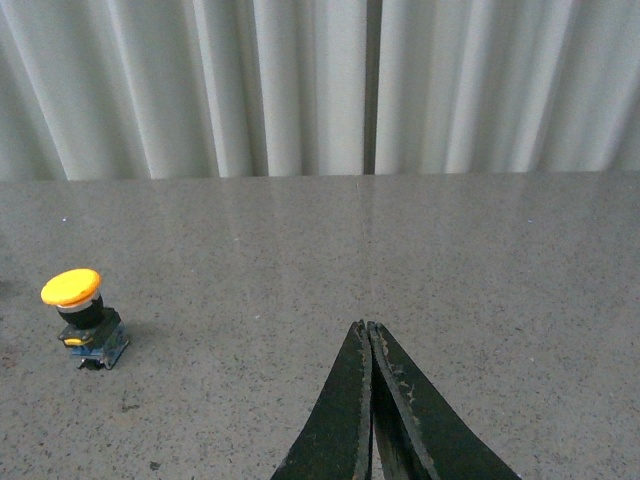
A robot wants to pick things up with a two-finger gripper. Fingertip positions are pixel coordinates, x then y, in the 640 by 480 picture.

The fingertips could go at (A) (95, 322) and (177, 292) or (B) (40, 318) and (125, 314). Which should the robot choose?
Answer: B

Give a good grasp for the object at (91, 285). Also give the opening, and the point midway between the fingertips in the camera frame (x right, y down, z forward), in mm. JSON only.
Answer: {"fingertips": [[39, 333], [124, 299]], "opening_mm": 60, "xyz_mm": [-180, 54, 301]}

